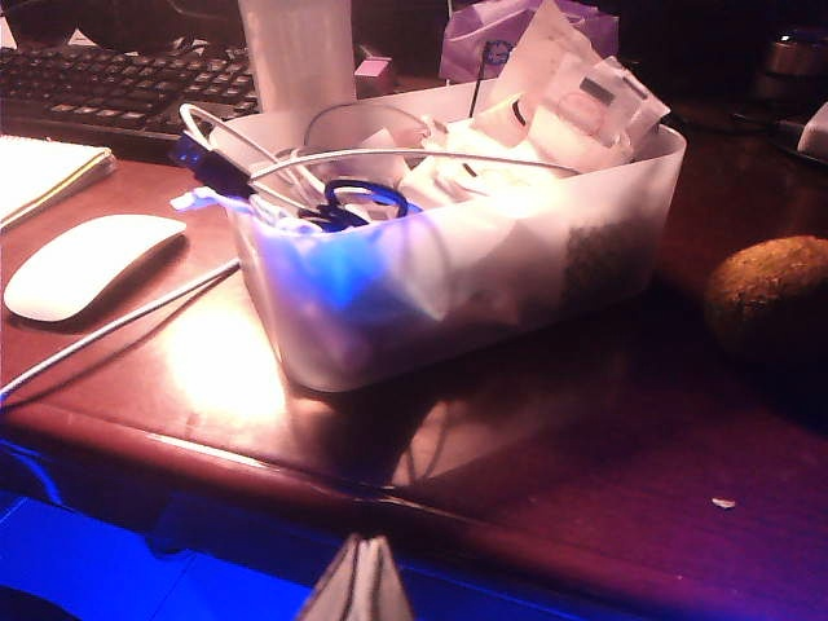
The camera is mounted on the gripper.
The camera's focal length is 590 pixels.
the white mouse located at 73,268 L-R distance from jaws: Left by 195mm.
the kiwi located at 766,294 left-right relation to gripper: Right.
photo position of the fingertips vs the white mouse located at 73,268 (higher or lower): Lower.
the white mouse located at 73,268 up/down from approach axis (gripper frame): Down by 63mm.
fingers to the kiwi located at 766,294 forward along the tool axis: 168mm.
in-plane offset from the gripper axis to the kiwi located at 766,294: Right by 158mm / down by 40mm.
